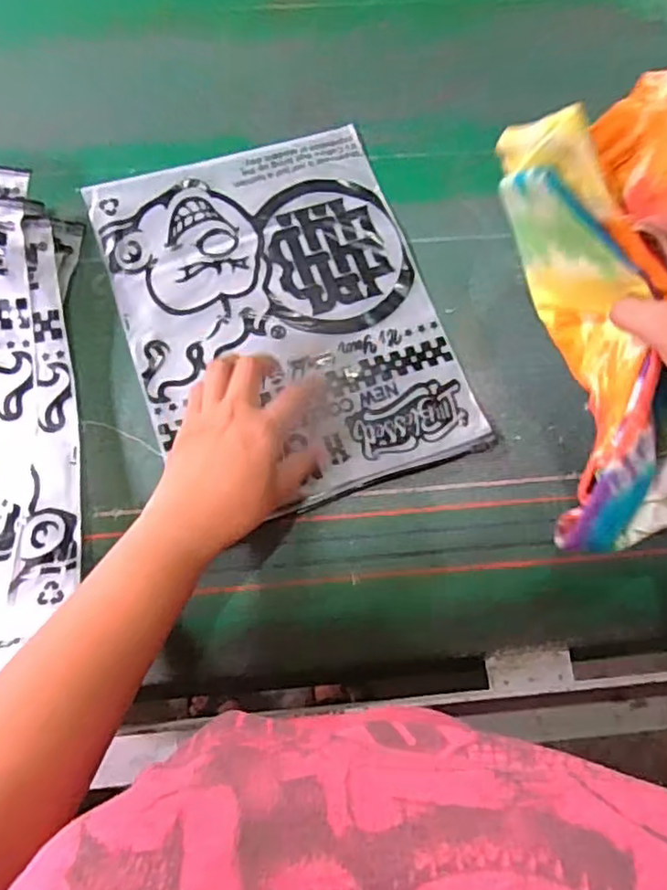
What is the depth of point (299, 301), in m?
0.519
